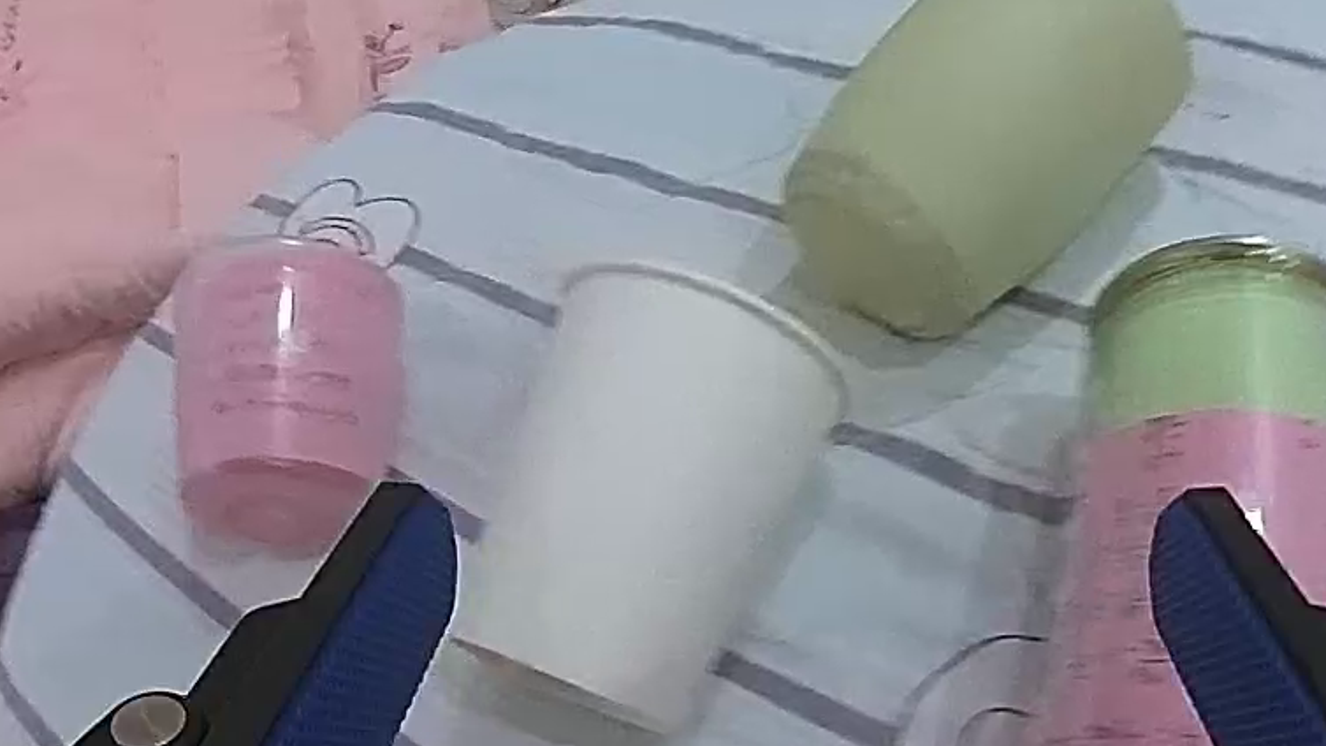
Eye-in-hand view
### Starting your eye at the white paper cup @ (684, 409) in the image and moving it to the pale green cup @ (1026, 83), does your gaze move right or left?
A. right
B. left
A

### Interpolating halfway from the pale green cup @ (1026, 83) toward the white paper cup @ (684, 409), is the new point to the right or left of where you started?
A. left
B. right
A

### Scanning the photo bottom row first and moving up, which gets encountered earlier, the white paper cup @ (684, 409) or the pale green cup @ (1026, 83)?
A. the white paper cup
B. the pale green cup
A

